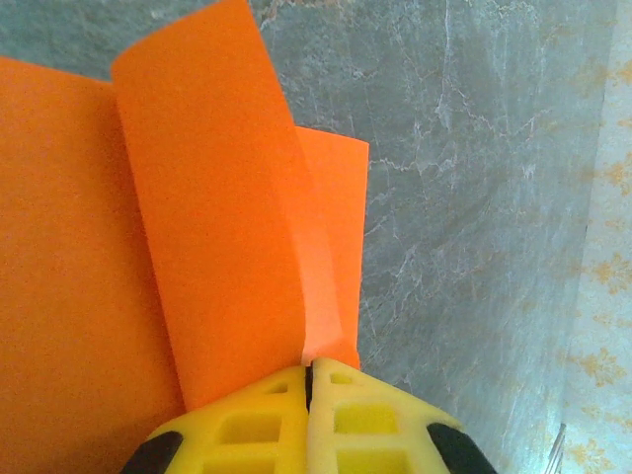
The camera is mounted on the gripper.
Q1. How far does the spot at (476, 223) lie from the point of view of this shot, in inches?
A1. 7.2

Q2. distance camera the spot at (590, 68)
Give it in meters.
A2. 0.388

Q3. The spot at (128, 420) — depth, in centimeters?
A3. 6.5

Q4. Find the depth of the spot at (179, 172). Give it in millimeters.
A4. 60

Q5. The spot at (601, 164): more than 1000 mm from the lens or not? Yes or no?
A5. no

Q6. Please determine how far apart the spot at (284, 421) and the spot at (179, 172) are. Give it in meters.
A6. 0.044

